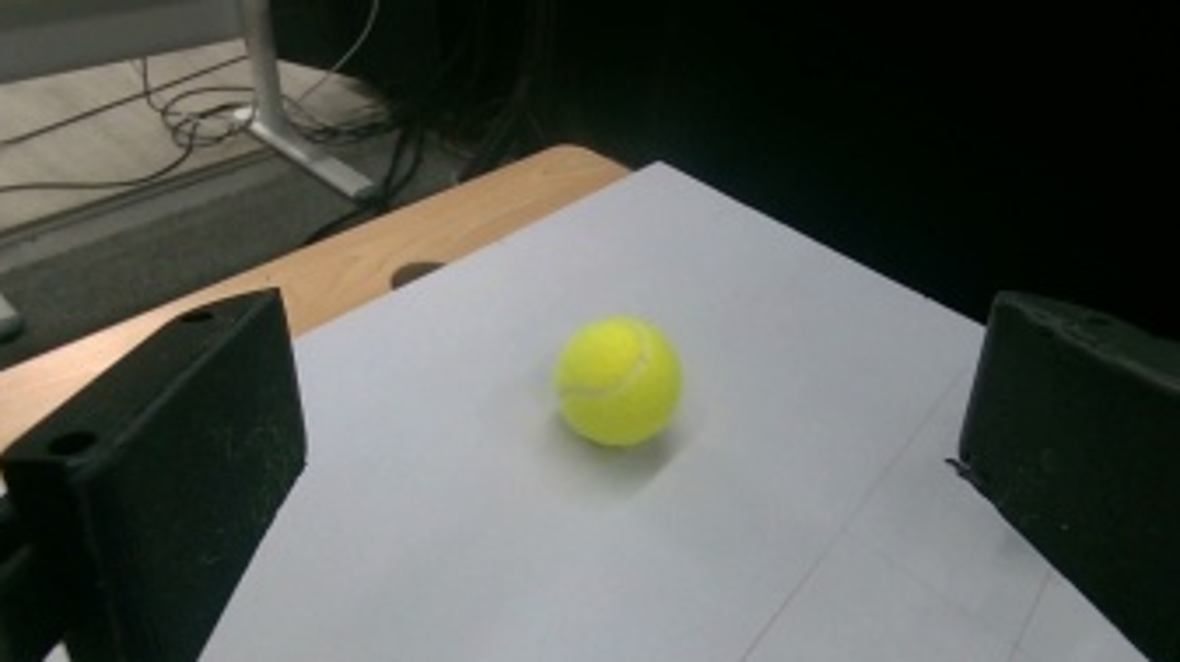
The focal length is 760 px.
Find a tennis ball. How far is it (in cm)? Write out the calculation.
Pixel: (618, 369)
Endpoints: (599, 324), (639, 444)
Apparent size = sqrt((639 - 599)^2 + (444 - 324)^2) = 126 px
Physical size ≈ 6.3 cm
Depth = focal length * physical size / apparent size = 760 * 6.3 / 126 = 38.0 cm
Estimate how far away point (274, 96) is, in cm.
184.3
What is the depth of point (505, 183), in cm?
64.4
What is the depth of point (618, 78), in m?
1.533
